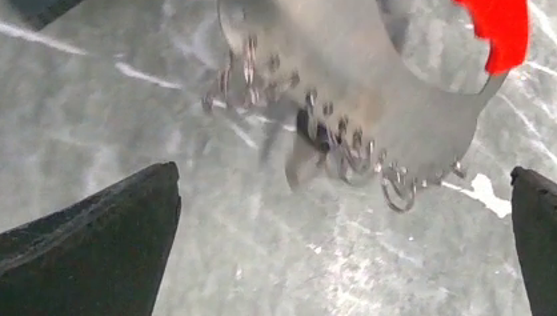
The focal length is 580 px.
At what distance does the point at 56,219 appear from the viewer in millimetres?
114

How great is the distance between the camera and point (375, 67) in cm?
17.4

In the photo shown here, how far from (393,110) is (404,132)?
14 mm

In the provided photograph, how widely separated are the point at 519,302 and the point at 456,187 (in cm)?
7.3

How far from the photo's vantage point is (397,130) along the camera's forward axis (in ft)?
0.649

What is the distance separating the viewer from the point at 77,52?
0.255m

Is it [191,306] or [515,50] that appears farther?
[191,306]

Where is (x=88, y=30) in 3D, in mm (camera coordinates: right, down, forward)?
(-79, -55, 255)

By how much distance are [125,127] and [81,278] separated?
0.517 feet

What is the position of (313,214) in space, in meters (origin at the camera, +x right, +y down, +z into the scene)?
(0.018, 0.026, 0.277)

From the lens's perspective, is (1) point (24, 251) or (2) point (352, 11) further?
(2) point (352, 11)

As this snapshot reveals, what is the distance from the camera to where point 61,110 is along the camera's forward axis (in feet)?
0.834

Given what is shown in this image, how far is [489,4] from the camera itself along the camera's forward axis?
0.187 meters

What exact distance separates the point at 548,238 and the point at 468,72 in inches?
7.64

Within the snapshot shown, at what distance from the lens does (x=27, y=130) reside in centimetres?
25.2

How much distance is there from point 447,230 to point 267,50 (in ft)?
0.588

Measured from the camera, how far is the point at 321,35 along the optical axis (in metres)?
0.155

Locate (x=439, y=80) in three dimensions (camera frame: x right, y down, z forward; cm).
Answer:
(8.3, -4.0, 28.8)

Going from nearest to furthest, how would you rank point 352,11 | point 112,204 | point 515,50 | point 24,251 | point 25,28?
point 24,251 < point 112,204 < point 352,11 < point 515,50 < point 25,28

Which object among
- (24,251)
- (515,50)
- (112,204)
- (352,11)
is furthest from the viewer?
(515,50)

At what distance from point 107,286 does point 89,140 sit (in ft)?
0.490

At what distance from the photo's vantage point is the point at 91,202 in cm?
12.2

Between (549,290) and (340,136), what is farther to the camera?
(340,136)
